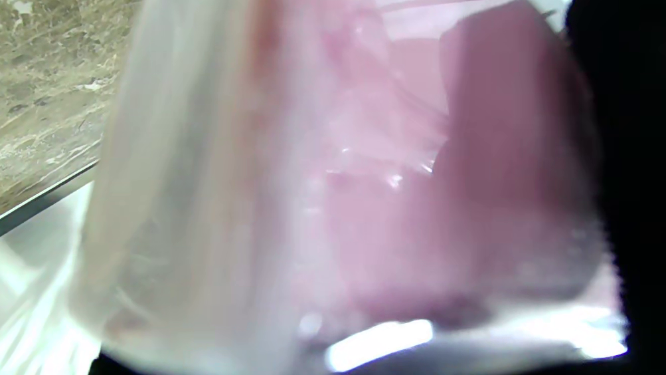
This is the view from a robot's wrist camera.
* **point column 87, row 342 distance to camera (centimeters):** 49.9
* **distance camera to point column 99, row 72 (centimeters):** 28.9
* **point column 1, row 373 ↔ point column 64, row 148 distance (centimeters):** 31.6
